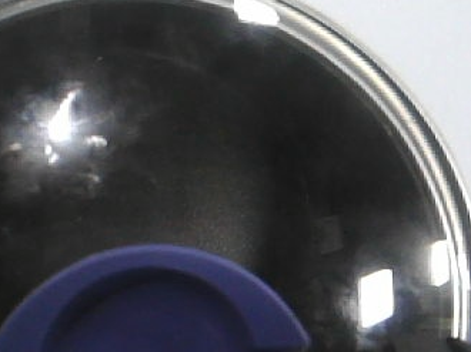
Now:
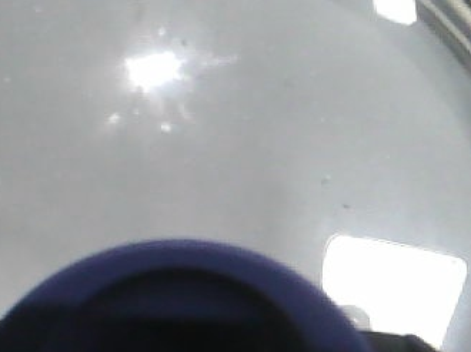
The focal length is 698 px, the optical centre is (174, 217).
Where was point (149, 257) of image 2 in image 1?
moved
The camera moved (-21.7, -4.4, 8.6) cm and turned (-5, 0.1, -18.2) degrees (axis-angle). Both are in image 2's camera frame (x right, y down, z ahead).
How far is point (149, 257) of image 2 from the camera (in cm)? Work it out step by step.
In image 1: it moved, so can't triangulate
Depth ≈ 9.1 cm
